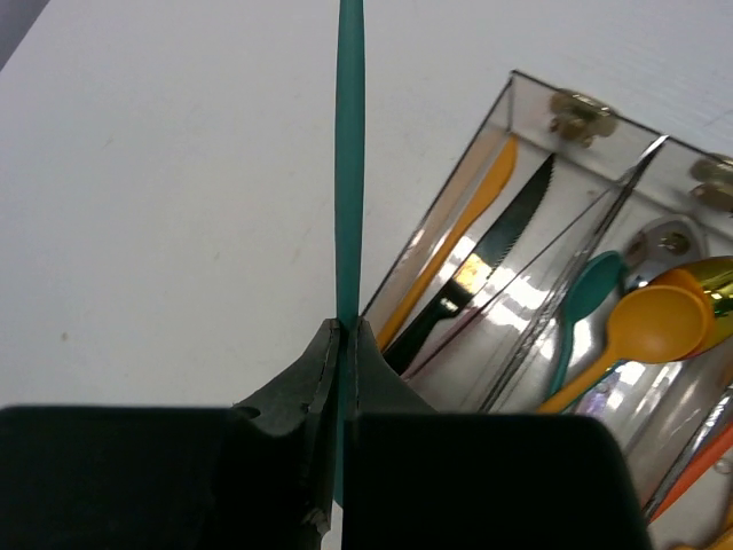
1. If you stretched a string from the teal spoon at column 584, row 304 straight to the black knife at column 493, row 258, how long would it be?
Approx. 5.9 centimeters
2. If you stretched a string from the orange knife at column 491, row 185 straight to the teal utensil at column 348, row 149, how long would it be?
Approx. 18.1 centimeters
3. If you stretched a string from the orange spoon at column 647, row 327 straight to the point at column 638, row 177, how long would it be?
Approx. 7.5 centimeters
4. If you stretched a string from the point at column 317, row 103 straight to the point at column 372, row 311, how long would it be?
Approx. 16.0 centimeters
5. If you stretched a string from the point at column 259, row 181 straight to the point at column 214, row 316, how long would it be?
Approx. 10.6 centimeters
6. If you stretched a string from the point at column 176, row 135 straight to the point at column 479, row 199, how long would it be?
Approx. 24.8 centimeters
